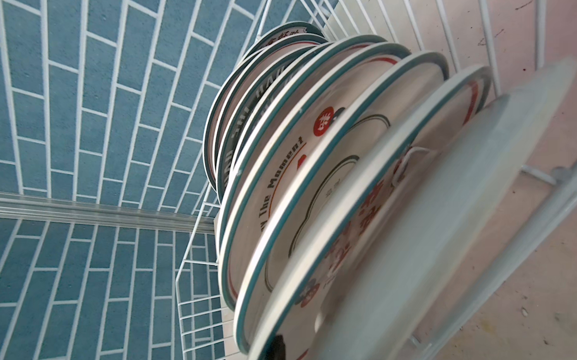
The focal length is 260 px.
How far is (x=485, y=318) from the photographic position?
17.4cm

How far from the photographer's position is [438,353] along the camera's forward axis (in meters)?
0.19

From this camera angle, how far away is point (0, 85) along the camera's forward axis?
0.41 meters

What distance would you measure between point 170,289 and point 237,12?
1.764 ft

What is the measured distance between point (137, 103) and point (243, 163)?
42.2cm

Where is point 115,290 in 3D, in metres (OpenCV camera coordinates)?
(-0.353, 0.214, 0.544)

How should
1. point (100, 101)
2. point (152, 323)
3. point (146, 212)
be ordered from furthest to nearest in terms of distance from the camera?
point (146, 212), point (152, 323), point (100, 101)

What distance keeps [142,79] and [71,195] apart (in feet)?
1.04

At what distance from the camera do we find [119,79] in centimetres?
43.8

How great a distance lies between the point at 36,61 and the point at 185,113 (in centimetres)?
19.9

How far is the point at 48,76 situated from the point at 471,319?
592 millimetres

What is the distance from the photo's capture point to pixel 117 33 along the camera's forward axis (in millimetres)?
396

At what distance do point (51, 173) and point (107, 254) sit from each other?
0.18 meters

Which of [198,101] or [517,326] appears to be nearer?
[517,326]

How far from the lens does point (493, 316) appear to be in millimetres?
171

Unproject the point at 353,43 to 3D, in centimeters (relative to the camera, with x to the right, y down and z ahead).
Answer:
(4.0, -7.7, 16.2)

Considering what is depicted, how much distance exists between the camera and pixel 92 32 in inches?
15.31

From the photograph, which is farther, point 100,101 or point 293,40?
point 100,101

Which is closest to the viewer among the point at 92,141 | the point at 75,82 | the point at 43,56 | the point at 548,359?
the point at 548,359

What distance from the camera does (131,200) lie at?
628 mm

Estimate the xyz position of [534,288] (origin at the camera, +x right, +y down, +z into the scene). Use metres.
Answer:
(0.160, 0.066, 0.157)

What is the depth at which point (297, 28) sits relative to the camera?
26.7 centimetres

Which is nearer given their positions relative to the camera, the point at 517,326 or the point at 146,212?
the point at 517,326
